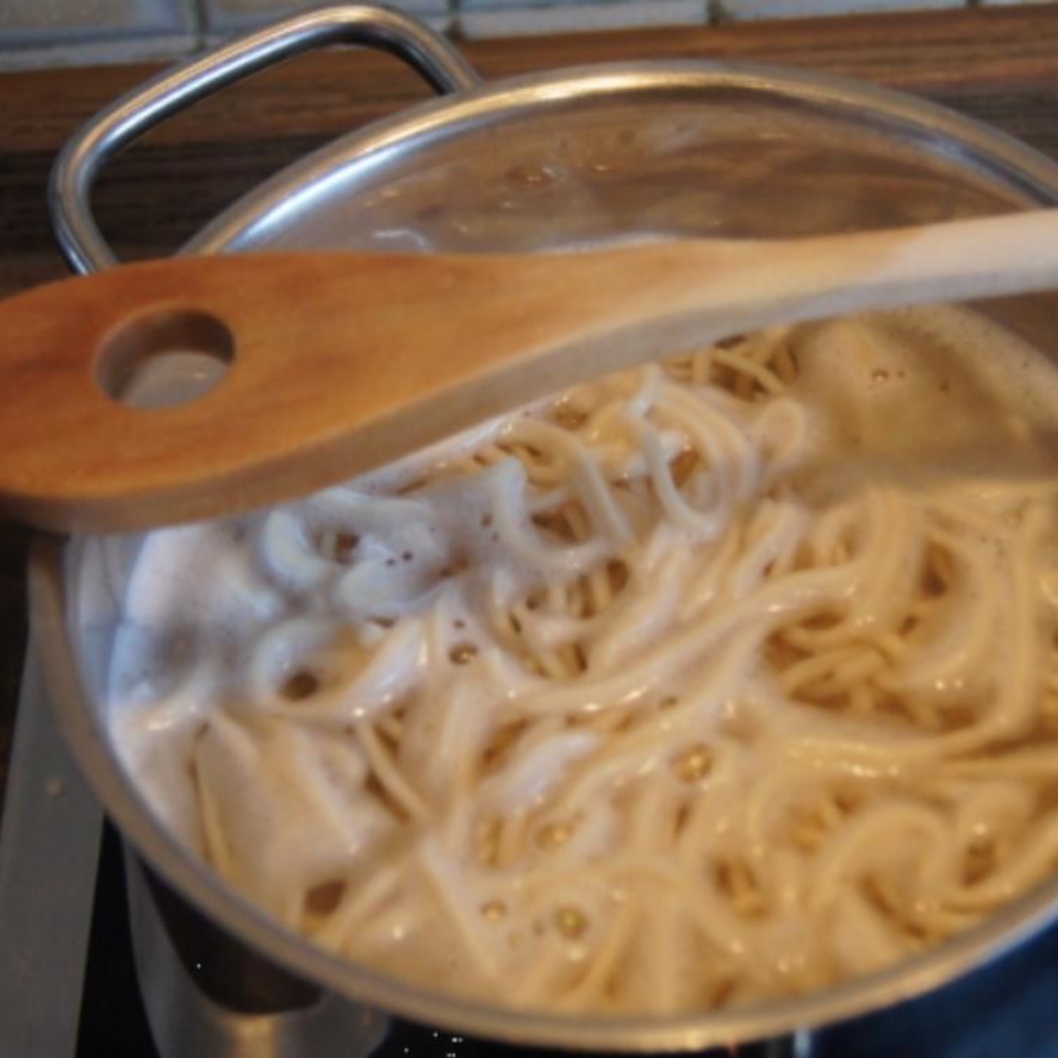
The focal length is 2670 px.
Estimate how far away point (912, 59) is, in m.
0.711
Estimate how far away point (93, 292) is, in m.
0.484
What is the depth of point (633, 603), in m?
0.529
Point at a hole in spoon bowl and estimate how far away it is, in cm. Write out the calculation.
Pixel: (164, 357)
Opposite edges: (95, 376), (232, 340)
Span in the image = sqrt((232 - 95)^2 + (376 - 340)^2) = 142 px
Real span ≈ 2.6 cm
Depth = focal length * real span / span in the image = 2670 * 2.6 / 142 = 48.9 cm
